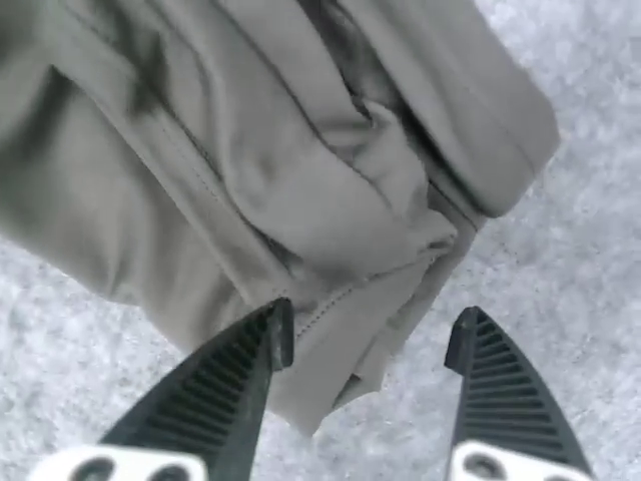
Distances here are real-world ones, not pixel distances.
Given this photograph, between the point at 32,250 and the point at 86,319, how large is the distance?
0.035 metres

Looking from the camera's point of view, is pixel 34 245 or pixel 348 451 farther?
pixel 348 451

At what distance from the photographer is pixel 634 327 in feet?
0.637

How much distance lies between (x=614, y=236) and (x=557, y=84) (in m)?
0.066

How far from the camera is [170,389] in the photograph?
3.57 inches

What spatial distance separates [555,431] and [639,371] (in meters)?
0.157

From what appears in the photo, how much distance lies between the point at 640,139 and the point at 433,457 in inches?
6.25

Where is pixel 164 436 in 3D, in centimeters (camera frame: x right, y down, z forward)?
(-2.7, 3.5, 8.1)

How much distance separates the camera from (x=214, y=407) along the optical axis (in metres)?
0.090

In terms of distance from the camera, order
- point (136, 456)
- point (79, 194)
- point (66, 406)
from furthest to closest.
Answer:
point (66, 406), point (79, 194), point (136, 456)

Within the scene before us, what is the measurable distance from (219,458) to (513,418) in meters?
0.054

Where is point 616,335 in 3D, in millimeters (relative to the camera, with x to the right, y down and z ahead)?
(129, 42, 195)

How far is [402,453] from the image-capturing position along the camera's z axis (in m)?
0.209

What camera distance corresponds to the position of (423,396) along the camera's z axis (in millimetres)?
200

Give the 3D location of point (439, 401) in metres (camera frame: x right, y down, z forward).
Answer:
(0.054, 0.073, 0.201)

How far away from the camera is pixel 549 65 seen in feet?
0.525

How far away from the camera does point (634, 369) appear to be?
20.1 cm

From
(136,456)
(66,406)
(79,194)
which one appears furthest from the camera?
(66,406)

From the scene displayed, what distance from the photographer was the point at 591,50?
159 millimetres

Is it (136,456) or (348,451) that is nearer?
(136,456)

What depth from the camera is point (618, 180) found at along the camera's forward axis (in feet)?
0.571

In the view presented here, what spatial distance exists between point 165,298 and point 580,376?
0.587 feet
